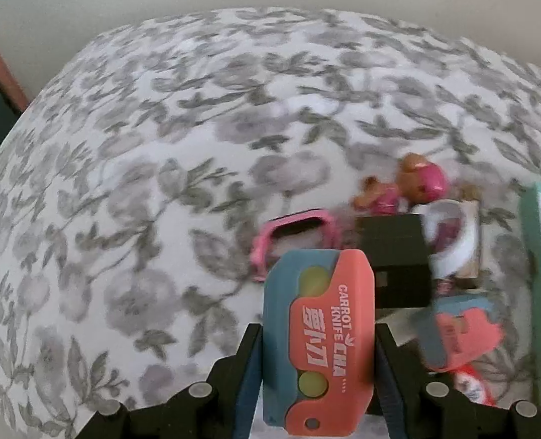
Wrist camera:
Operator: Give me the range from the camera to point column 283, row 375. (in mm)
Robot: 96
Operator: Is the carrot knife at column 318, row 342 more than 200mm from where the picture was taken? Answer yes or no.
Robot: no
Operator: depth from camera for point column 336, row 144
(in mm)
Robot: 270
